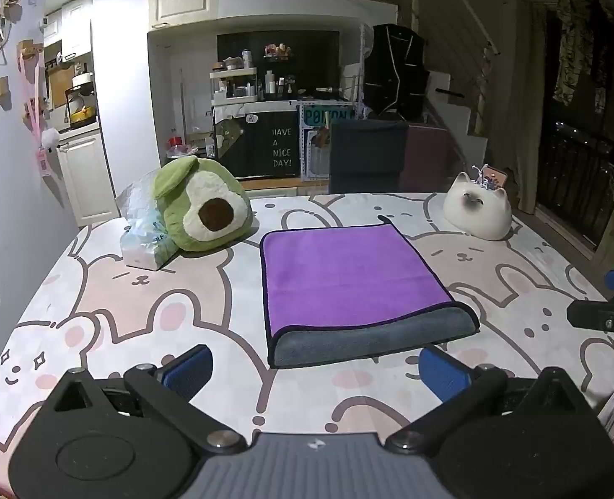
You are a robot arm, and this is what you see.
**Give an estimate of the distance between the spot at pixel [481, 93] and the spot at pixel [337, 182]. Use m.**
Somewhere around 1.726 m.

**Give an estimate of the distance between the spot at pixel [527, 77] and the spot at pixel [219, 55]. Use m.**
Somewhere around 2.815 m.

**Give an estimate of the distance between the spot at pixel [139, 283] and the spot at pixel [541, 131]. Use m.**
Somewhere around 3.291 m.

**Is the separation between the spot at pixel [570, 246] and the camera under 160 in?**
yes

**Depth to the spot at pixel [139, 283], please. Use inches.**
Looks like 19.9 in.

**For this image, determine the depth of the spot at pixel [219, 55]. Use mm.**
Its depth is about 2044 mm.

